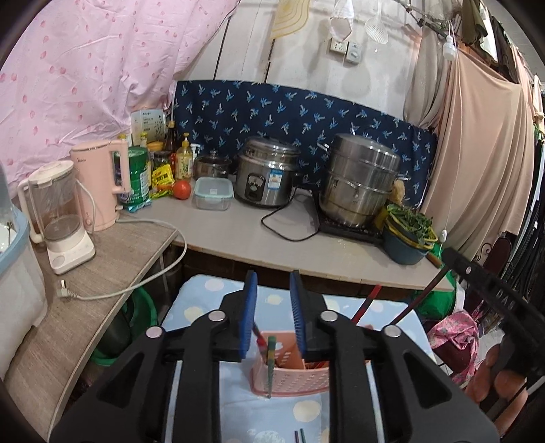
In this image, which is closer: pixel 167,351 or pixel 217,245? Closer: pixel 167,351
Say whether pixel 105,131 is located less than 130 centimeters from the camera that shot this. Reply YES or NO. YES
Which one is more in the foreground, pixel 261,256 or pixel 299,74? I'd say pixel 261,256.
